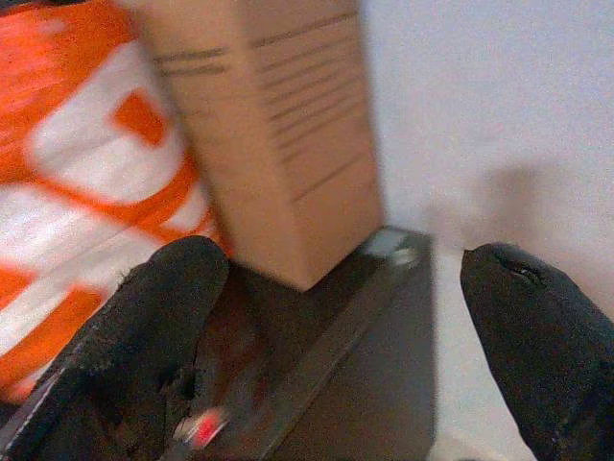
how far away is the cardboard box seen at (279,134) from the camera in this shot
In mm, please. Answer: Approx. 367 millimeters
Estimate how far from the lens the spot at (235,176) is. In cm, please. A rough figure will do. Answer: Approx. 43 centimeters
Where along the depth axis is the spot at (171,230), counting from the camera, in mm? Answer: Approx. 431 millimeters
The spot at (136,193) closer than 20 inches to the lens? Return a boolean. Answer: True
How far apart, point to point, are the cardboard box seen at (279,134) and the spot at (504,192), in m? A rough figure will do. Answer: Approx. 0.26 meters
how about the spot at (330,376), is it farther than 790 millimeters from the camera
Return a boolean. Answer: False
